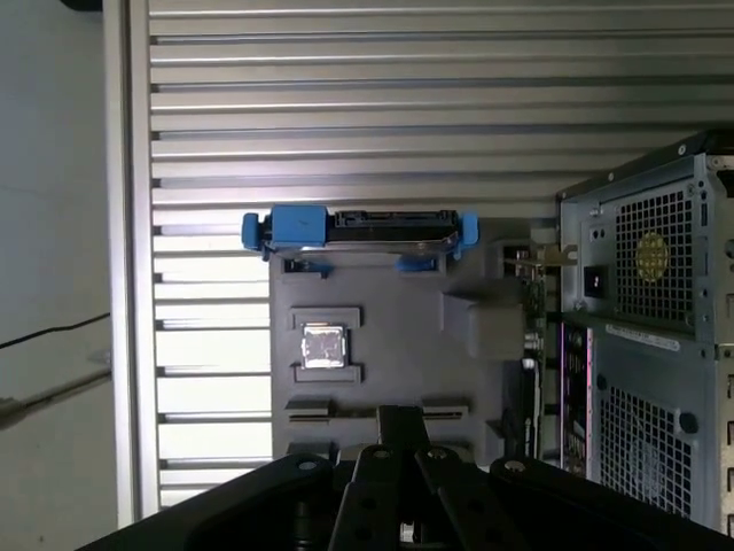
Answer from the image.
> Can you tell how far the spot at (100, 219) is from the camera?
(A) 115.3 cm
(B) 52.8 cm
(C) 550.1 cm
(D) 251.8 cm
A
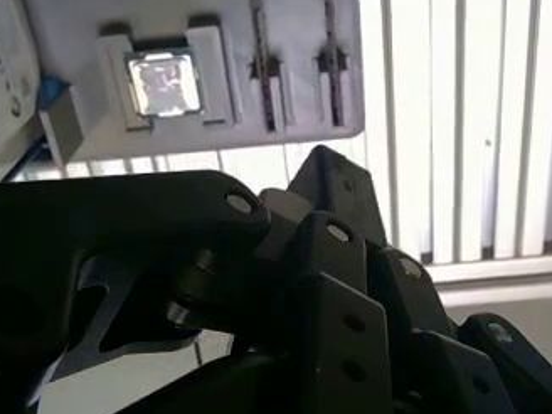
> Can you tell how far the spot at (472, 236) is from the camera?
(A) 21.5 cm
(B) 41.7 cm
B
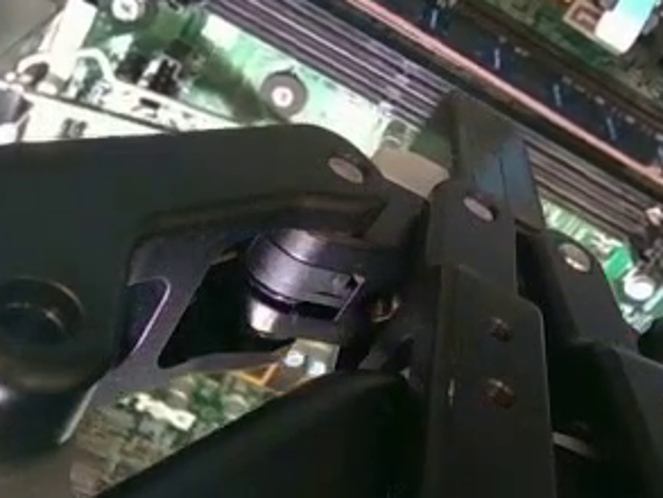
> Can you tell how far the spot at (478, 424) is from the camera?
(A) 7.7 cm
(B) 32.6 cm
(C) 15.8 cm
A
